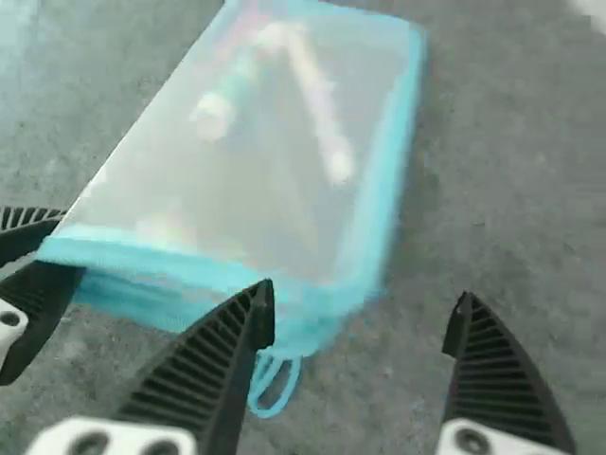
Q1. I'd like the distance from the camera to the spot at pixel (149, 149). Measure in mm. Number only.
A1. 264

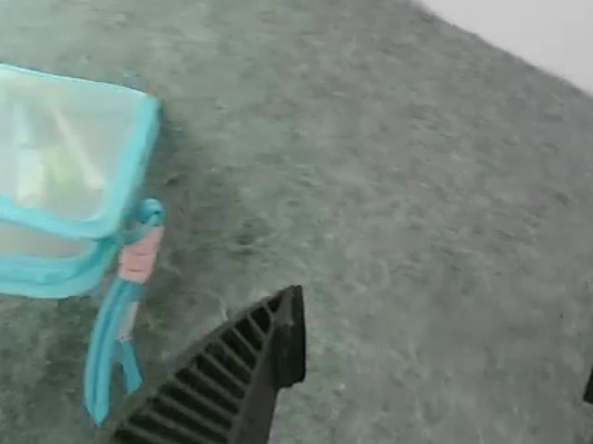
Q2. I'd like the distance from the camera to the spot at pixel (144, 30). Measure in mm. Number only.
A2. 464

